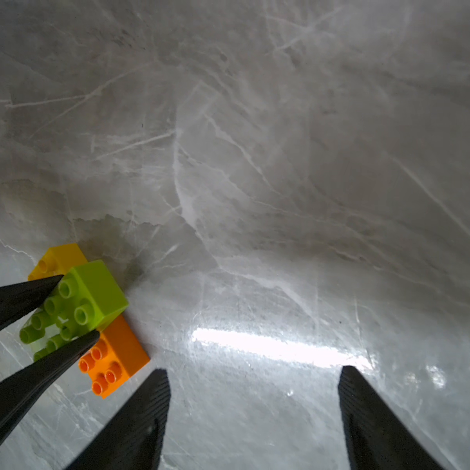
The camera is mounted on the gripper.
L/R offset to the orange brick @ 114,359 from the tips, in centimetres?
Answer: left: 8.5cm
The lime green brick @ 85,302 left of the gripper? (Y/N)
Answer: Y
Approach-axis distance from fingertips to the orange brick @ 114,359, please. Measure in centimetres.
Answer: 5.4cm
